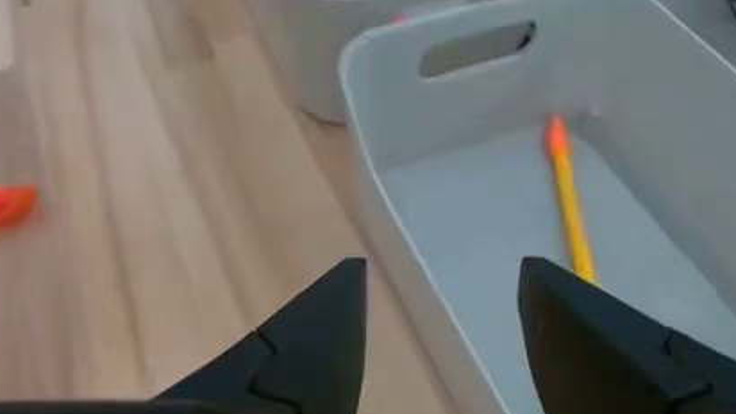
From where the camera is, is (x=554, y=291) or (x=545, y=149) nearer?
(x=554, y=291)

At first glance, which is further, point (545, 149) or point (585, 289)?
point (545, 149)

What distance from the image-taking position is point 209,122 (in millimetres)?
288

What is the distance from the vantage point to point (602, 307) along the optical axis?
0.270 feet

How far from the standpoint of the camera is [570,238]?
244 millimetres

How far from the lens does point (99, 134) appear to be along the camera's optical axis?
0.922 feet

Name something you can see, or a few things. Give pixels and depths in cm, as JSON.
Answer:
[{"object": "yellow pencil", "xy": [567, 206], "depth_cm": 25.1}]

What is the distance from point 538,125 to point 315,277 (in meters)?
0.135

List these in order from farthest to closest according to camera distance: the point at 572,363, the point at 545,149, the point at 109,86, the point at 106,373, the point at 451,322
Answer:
1. the point at 109,86
2. the point at 545,149
3. the point at 106,373
4. the point at 451,322
5. the point at 572,363

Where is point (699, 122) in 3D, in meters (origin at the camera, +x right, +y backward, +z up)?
(0.133, -0.223, 0.034)

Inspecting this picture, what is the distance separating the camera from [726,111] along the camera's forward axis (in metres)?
0.210

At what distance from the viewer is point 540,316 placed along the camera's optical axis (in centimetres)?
9.4

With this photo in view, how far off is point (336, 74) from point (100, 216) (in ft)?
0.391

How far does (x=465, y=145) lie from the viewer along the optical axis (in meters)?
0.277

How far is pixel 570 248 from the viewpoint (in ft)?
0.798

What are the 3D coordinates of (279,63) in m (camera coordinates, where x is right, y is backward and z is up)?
(-0.045, -0.298, 0.075)

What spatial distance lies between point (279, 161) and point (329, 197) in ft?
0.104

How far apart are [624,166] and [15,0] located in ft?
1.141
